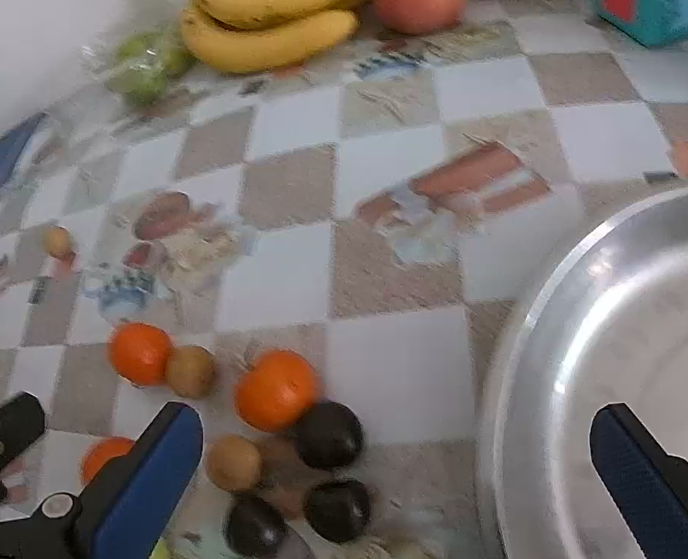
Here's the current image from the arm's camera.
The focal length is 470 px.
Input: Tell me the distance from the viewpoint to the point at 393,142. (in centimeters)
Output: 27cm.
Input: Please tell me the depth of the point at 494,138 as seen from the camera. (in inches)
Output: 10in.
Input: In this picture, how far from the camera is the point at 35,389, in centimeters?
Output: 27cm.
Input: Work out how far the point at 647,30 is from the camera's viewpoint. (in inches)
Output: 9in.
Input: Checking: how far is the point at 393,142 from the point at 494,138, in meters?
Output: 0.06m.
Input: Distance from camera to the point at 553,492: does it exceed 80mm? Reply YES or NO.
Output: YES.
